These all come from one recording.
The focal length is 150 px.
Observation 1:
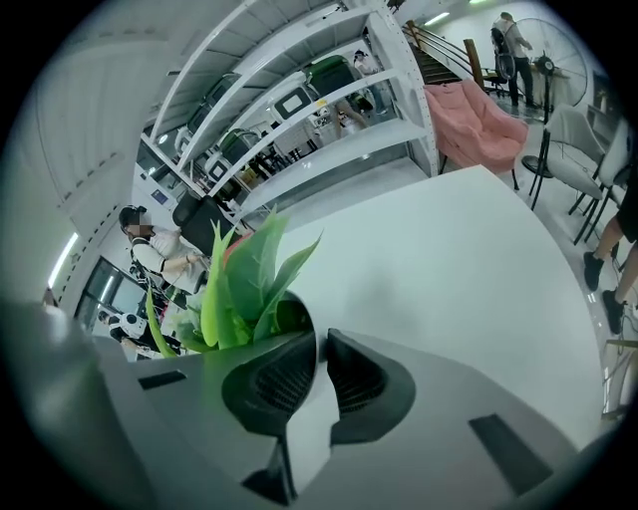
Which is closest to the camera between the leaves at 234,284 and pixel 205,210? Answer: The leaves at 234,284.
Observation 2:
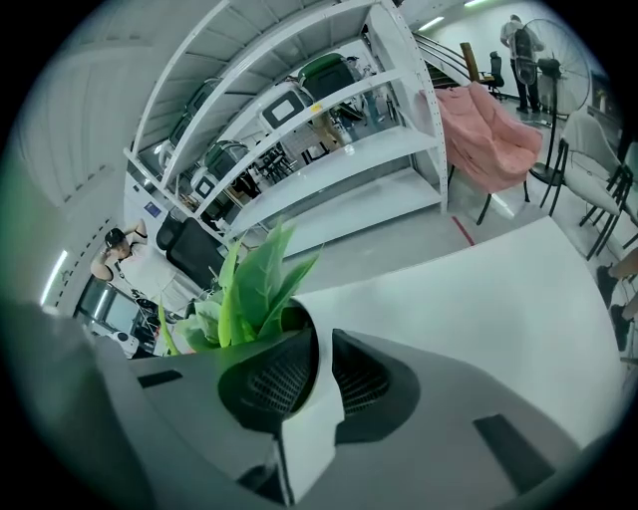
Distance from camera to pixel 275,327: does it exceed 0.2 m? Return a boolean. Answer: False
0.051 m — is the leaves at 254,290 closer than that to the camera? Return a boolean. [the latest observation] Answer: False
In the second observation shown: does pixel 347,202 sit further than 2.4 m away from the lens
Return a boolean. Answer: False
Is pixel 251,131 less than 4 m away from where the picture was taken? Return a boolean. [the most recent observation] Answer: False
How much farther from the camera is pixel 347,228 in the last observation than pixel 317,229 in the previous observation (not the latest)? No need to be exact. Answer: 0.91 m.
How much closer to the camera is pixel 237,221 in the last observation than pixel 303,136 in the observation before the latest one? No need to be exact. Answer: 0.90 m.
